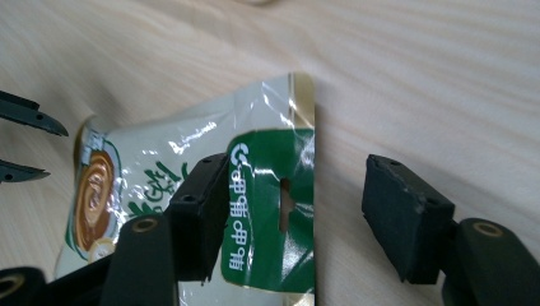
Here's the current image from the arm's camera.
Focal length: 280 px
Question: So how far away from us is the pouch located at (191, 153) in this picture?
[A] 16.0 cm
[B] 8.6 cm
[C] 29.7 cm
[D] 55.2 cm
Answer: [A]

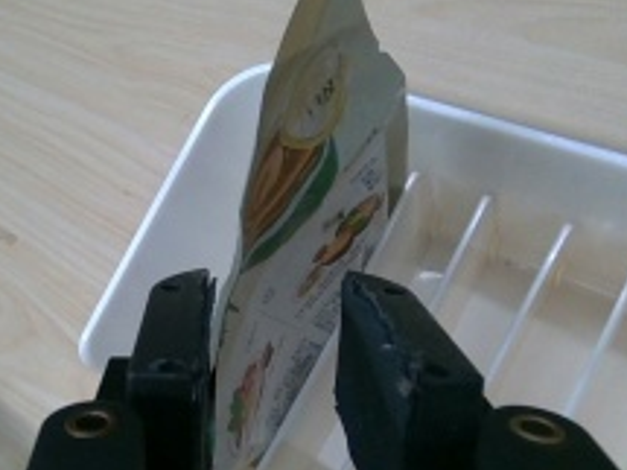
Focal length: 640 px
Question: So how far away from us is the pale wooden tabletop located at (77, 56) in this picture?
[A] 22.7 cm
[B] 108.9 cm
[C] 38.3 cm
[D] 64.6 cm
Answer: [C]

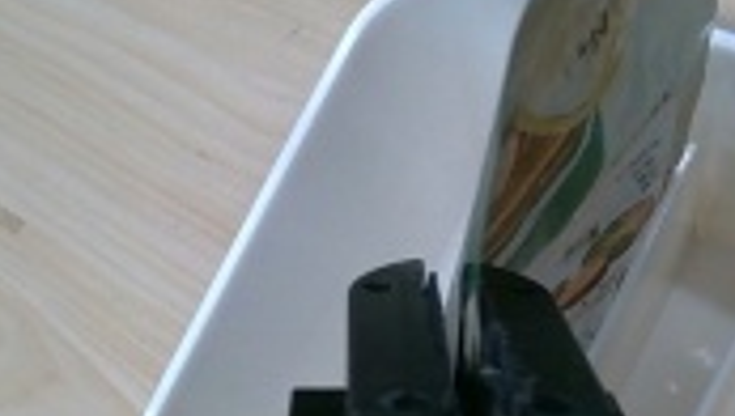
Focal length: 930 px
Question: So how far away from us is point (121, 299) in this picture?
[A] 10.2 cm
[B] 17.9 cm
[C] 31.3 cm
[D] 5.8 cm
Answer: [C]

